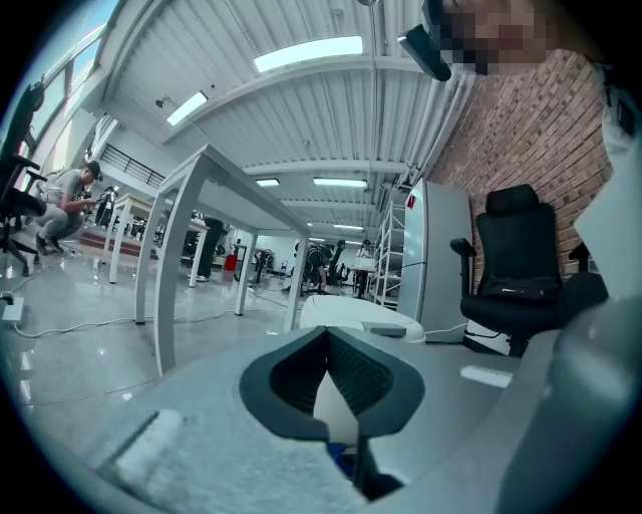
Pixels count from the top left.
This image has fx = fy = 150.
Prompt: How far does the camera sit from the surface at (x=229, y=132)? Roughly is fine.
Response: 229 centimeters.

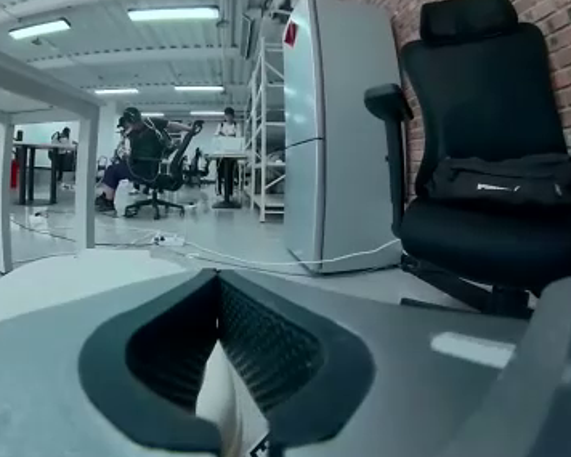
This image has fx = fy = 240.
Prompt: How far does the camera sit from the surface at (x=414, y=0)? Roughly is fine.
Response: 92 centimeters.

